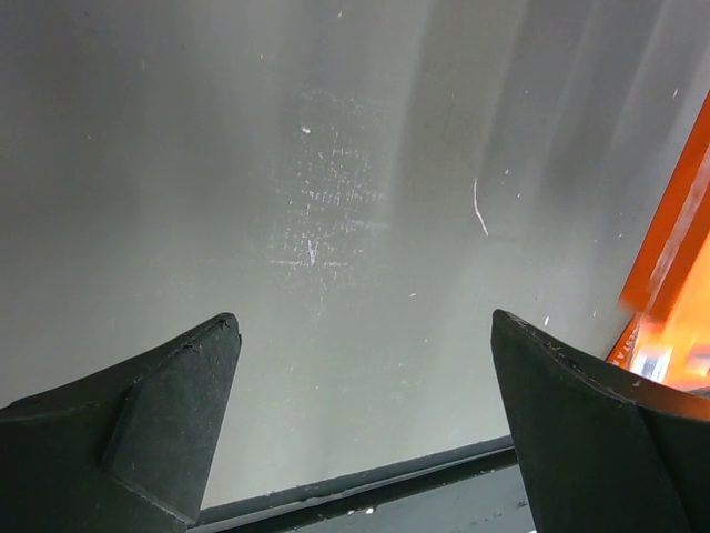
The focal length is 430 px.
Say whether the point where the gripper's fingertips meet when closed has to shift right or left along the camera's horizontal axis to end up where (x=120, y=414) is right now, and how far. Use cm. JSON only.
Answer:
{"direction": "left", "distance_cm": 4.5}

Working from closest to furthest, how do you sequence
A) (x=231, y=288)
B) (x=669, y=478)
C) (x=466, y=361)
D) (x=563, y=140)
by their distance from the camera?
(x=669, y=478) → (x=231, y=288) → (x=563, y=140) → (x=466, y=361)

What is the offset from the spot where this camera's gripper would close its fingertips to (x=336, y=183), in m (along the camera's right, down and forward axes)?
(-0.013, -0.060, 0.063)

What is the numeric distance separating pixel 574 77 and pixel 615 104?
48mm

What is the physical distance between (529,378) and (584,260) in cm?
25.7

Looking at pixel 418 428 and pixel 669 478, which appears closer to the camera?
pixel 669 478

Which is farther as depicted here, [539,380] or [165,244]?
[165,244]

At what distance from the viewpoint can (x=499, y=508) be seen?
42.8 cm

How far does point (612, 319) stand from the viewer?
0.39 m

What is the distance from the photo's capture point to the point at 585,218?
313 mm

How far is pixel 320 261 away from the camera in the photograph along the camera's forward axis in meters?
0.23

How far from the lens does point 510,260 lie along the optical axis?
0.29 metres

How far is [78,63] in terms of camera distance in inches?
5.85

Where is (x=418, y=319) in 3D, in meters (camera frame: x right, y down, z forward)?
(0.037, 0.033, 0.276)

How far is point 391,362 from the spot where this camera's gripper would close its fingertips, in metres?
0.14

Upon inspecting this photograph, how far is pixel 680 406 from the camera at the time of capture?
6.9 cm

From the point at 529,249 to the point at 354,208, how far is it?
0.14 m

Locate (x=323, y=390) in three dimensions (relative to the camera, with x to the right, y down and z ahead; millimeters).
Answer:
(-23, 75, 263)

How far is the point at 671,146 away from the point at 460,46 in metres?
0.22

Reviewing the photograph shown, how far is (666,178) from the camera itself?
0.34 m

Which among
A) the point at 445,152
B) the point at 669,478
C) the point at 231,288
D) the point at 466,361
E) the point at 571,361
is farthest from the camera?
the point at 466,361

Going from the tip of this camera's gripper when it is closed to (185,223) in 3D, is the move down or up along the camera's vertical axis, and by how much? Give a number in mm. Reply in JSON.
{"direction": "up", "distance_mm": 38}

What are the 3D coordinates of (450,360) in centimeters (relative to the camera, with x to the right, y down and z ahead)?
(6.4, 6.6, 30.8)

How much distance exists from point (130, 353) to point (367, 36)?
17.9 centimetres

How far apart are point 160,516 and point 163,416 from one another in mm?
22

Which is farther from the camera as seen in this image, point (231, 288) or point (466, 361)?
point (466, 361)

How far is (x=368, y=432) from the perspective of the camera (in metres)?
0.30
